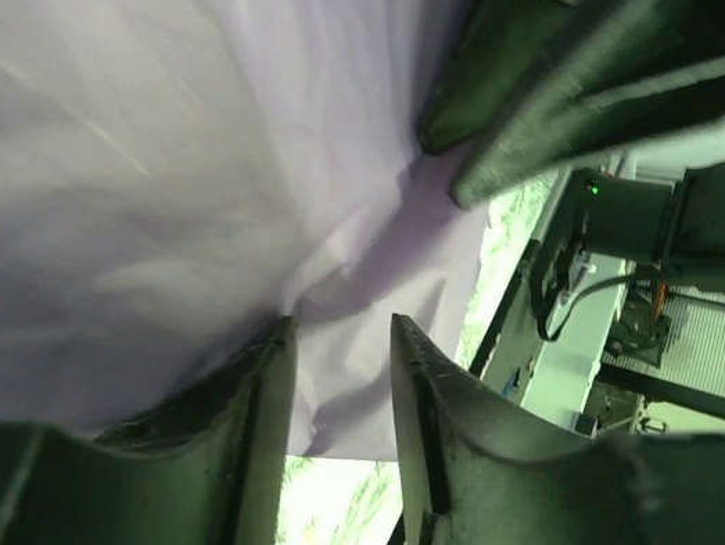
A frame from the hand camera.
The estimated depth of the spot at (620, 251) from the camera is 0.41 m.
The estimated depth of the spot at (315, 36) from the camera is 0.13 m.
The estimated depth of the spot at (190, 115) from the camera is 0.11 m.
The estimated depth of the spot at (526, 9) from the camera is 0.15 m.
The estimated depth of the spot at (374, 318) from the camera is 0.19 m.
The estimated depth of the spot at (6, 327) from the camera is 0.09 m.
